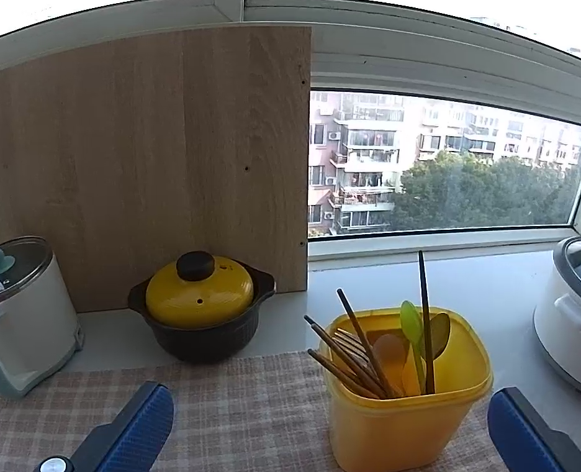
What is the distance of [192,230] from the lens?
0.562 m

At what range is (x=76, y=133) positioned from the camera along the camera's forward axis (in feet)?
1.557

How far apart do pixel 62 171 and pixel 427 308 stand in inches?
20.39

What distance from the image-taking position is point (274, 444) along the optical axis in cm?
37.0

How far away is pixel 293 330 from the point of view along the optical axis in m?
0.544

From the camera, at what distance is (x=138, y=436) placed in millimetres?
87

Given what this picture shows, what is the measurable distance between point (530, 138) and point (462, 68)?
304mm

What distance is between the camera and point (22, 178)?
0.477m

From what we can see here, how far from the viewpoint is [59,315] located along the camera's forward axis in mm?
456

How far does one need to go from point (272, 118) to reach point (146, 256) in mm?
276

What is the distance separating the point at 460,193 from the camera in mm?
751

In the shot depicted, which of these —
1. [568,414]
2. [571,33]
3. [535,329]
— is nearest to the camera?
[568,414]

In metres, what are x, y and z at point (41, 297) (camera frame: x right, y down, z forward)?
(-0.328, 0.069, 0.419)

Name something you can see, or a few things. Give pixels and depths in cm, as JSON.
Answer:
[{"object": "tub lean brown wooden chopsticks", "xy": [351, 347], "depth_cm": 33.8}, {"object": "white worktop", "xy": [512, 285], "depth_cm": 64.7}, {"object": "yellow plastic tub", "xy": [406, 415], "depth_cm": 26.3}, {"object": "green plastic spoon", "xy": [413, 328], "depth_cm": 34.4}]

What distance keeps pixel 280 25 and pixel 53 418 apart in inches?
23.37

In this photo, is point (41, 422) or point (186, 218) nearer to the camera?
point (41, 422)

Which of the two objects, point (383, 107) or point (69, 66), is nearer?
point (69, 66)

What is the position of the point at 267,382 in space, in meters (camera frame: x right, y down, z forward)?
(-0.031, 0.181, 0.453)
